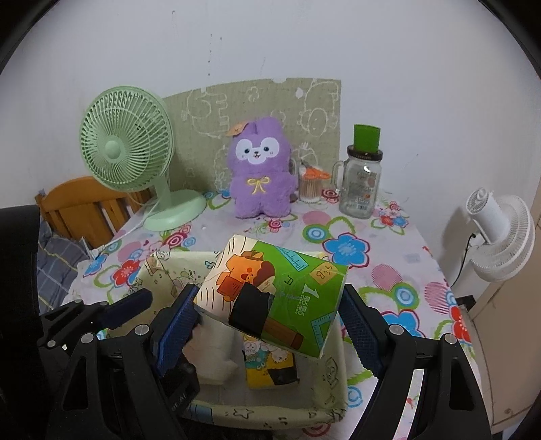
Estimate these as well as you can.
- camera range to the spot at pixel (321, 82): 36.9 centimeters
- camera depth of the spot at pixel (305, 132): 44.6 centimeters
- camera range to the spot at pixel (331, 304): 9.3 centimeters
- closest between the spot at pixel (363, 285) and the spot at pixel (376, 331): The spot at pixel (376, 331)
